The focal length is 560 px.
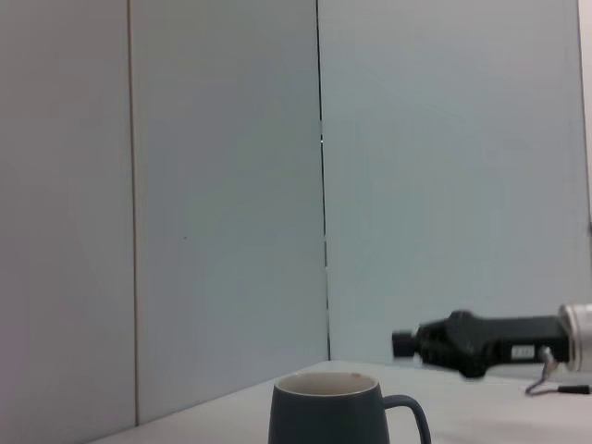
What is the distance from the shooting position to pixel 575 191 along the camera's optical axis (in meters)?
0.742

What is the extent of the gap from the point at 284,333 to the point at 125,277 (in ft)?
1.033

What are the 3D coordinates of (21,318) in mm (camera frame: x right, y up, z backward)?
(-253, -89, -537)

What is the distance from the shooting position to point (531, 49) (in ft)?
2.543

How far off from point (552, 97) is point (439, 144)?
16.4cm

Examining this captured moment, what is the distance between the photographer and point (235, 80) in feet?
2.643

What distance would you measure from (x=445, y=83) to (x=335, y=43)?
0.221 m

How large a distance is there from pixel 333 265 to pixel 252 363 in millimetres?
249

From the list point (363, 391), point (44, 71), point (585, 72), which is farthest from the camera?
point (585, 72)

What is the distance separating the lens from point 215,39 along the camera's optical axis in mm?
776

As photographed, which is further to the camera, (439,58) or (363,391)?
(439,58)

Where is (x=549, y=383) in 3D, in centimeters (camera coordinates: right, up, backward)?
(34.2, -21.0, -75.0)

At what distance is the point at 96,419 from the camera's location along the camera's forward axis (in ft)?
1.957

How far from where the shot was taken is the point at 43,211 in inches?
21.95

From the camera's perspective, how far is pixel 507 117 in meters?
0.795

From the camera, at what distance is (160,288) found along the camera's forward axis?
2.203 ft

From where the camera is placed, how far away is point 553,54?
758 millimetres

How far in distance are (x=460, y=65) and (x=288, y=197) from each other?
32.4 centimetres

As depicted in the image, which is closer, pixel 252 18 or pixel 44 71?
pixel 44 71

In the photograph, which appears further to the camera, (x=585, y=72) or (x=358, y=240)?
(x=358, y=240)

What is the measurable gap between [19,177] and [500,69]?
0.636m

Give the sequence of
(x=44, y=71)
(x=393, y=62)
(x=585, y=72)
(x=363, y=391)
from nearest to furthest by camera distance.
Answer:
(x=363, y=391) < (x=44, y=71) < (x=585, y=72) < (x=393, y=62)

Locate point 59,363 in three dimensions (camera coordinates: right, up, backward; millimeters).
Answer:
(-228, -138, -565)
